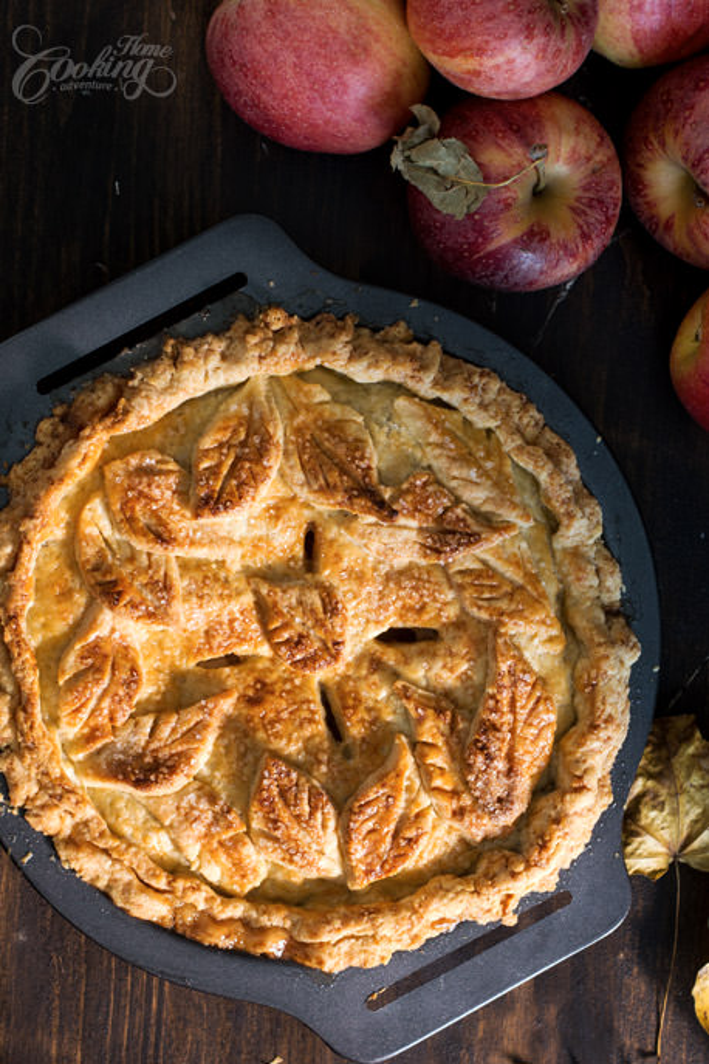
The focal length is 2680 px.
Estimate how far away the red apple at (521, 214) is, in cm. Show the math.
Endpoints: (408, 192), (623, 192)
Actual size: about 7.8 cm
Apparent size = 623 - 408 = 215 px
Distance = focal length * actual size / apparent size = 2680 * 7.8 / 215 = 97.2 cm
